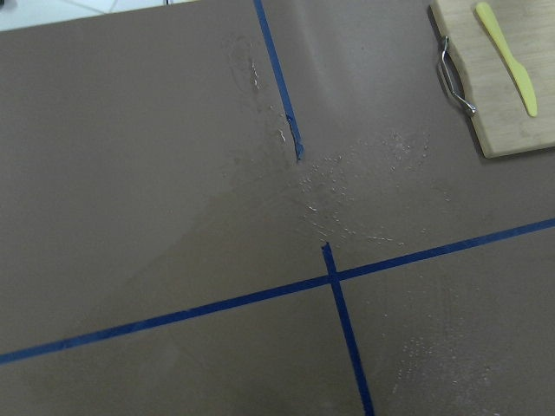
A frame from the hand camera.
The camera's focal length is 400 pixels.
### Checking: how far is the surface at (125, 68) from the surface at (390, 155), in inches? Just the number.
13.7

### need distance the surface at (207, 209) to the surface at (106, 45)
I need it in inches. Just the number.
9.8

### How long would a straight line from the surface at (244, 104) to the surface at (420, 253) be, in inches? Just the number.
11.0

### Tell me how far into the scene the surface at (207, 209) sits, measured from the camera. I need it in inches. Just the number.
18.4

### What's the depth of the surface at (390, 155) in this frame, in inches? Just the number.
19.8

